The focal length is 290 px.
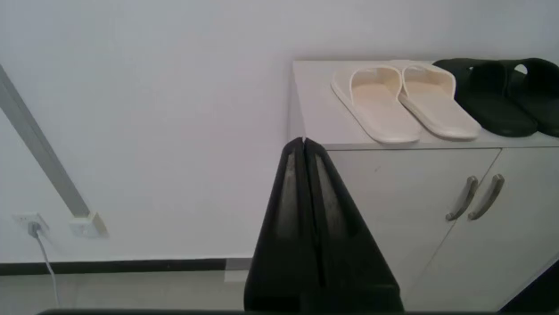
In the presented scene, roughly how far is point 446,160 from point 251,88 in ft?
1.101

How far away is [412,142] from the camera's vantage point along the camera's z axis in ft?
1.014

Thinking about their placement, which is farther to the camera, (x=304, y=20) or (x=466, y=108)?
(x=304, y=20)

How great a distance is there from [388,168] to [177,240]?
635 mm

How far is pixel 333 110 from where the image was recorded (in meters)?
0.356

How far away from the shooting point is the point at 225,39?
470mm

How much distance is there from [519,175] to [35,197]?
0.910 meters

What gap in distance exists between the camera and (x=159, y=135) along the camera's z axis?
56.7 centimetres

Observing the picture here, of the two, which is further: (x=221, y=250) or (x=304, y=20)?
(x=221, y=250)

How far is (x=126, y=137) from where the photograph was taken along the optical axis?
1.850 feet

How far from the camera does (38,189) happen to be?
63.1 cm

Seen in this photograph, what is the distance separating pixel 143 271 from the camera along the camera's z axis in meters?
0.843

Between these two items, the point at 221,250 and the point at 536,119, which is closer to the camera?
the point at 536,119

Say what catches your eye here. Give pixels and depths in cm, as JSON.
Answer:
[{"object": "cream slippers", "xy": [406, 100], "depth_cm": 36.0}]

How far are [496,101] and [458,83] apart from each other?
0.053 meters

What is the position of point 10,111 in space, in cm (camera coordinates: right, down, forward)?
(-47.6, -8.0, 50.2)

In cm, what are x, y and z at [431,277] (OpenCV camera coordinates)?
(27.8, 21.9, 52.0)

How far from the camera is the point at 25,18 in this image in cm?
42.8
